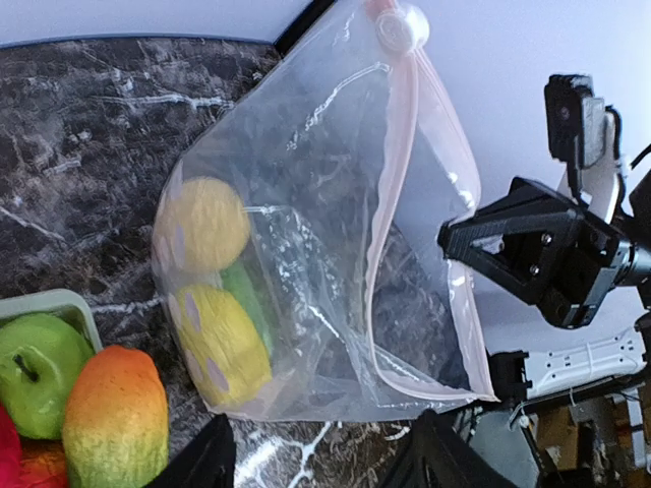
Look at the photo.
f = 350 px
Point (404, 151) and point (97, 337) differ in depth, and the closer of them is point (404, 151).
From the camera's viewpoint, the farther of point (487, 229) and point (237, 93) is point (237, 93).
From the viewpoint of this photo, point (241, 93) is fifty-one centimetres away.
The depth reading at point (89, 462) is eleven centimetres.
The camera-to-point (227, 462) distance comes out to eight centimetres.
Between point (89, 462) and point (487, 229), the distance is twenty-three centimetres.
